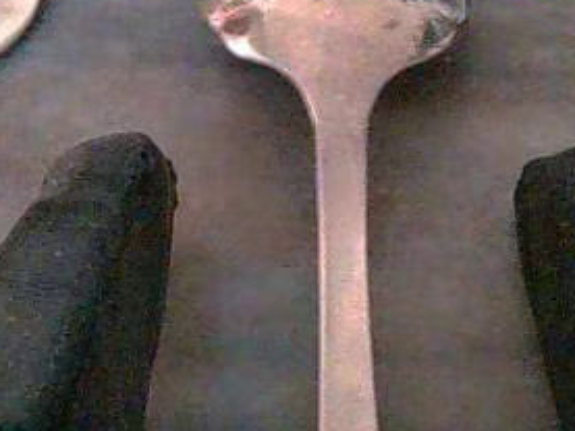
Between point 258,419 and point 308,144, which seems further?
point 308,144

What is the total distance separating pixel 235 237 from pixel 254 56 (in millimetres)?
29

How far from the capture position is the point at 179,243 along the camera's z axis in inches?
4.27

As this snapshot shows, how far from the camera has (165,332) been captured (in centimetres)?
9.7

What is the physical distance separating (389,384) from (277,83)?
5.1 cm

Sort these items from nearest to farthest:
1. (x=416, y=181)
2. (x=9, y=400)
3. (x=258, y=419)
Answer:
(x=9, y=400)
(x=258, y=419)
(x=416, y=181)

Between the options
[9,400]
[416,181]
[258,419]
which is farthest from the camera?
[416,181]

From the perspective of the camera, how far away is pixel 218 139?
0.12m

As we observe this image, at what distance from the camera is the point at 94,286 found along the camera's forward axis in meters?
0.07

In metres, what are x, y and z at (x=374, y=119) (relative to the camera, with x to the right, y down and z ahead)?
(0.012, -0.014, 0.117)

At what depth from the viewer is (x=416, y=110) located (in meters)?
0.12

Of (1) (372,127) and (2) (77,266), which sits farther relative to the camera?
(1) (372,127)

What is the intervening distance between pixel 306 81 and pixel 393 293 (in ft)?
0.10

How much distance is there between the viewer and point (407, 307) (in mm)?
97

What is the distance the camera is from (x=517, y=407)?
90 millimetres

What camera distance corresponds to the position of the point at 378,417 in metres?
0.09

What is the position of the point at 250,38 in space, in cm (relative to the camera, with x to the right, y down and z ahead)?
(-0.6, -2.6, 12.0)

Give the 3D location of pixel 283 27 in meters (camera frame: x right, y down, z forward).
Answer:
(-0.001, -0.027, 0.120)

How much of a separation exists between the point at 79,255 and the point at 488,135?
5.7 cm

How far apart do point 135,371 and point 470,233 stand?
0.04 meters

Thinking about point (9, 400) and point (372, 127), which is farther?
point (372, 127)

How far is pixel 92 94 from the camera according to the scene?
0.395 feet

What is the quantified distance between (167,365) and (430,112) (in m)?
0.05
